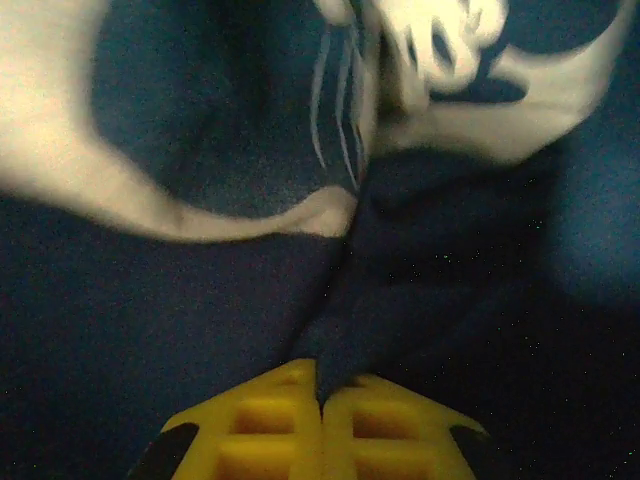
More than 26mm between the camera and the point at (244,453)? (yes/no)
Yes
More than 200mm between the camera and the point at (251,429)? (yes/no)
No
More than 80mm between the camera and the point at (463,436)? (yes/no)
No
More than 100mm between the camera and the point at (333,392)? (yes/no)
No
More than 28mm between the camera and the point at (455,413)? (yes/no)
Yes
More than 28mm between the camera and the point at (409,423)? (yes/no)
Yes
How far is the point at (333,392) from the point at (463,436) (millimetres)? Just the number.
24
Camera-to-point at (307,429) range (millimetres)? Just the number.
62
